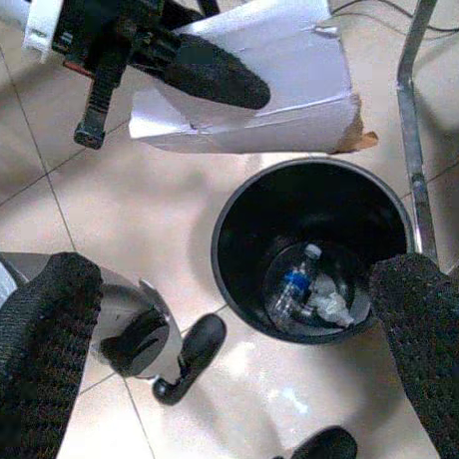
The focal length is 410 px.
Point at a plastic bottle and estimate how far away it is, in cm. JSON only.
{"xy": [297, 279], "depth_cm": 66.0}
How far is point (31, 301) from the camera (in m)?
0.075
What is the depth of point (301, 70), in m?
0.223
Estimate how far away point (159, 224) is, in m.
0.811
